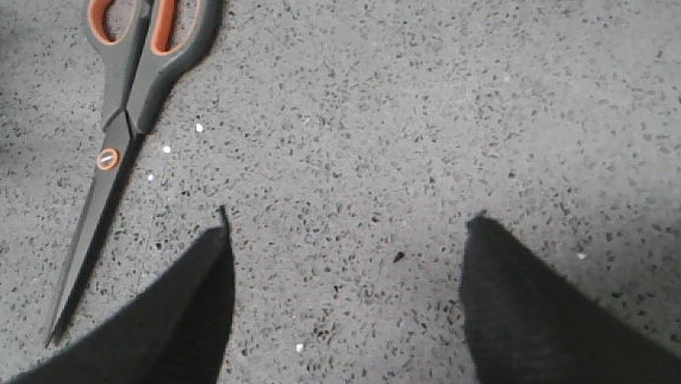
Q1. Camera view: the scissors at <136, 88> left or right of the gripper?
A1. Left

Q2. How far ahead along the tool axis is the scissors at <136, 88> from the TCP?
A2. 17.1 centimeters

